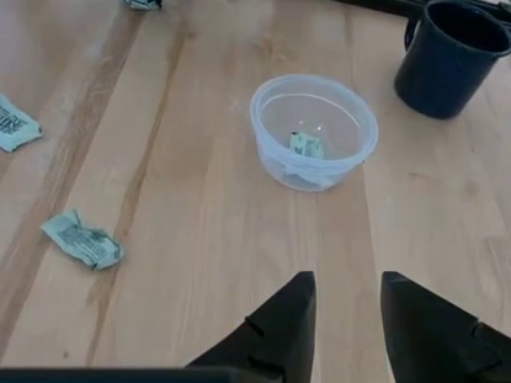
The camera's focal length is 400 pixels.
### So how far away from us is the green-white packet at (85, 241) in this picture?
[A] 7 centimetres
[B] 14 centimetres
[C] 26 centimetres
[C] 26 centimetres

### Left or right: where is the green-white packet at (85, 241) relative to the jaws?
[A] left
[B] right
[A] left

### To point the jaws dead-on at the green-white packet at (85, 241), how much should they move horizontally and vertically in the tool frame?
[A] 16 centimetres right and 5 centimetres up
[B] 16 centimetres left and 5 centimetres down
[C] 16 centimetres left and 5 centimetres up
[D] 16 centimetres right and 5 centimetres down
[B] 16 centimetres left and 5 centimetres down

